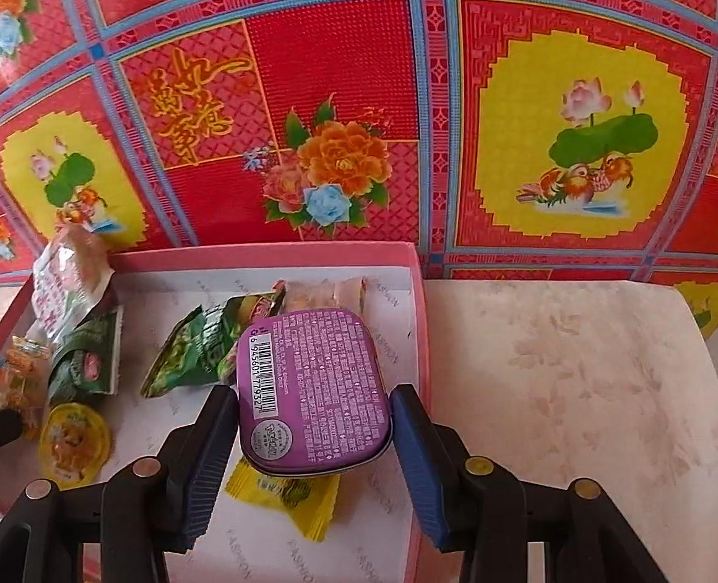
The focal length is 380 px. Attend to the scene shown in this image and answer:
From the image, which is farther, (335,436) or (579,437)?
(579,437)

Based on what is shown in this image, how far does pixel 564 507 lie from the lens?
6.7cm

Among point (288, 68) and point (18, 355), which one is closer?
point (288, 68)

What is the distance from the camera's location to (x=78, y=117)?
0.14 meters

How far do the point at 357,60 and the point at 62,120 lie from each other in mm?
159

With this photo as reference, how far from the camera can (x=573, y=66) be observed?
118 millimetres

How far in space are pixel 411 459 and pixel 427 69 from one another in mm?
138

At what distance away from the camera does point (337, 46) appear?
127 mm

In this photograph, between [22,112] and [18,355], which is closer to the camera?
[22,112]

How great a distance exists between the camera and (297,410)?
10.9 cm

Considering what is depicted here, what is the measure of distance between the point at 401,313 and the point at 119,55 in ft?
0.62

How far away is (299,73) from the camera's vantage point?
0.447 feet

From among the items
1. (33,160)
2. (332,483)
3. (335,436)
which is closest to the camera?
(335,436)

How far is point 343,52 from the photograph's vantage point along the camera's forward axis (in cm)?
12.9

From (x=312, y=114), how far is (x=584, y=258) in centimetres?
17.1

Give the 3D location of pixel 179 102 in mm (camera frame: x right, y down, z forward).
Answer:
(-80, -88, 145)

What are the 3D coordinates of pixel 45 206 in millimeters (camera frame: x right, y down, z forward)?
(-212, -60, 189)

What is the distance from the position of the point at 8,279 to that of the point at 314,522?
0.36m

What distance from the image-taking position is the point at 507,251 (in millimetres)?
201

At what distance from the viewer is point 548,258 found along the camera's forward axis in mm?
202

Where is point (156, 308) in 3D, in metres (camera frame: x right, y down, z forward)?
(-0.125, 0.011, 0.212)

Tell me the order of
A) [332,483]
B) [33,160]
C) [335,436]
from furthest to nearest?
1. [33,160]
2. [332,483]
3. [335,436]

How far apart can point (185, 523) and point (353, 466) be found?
0.172 ft
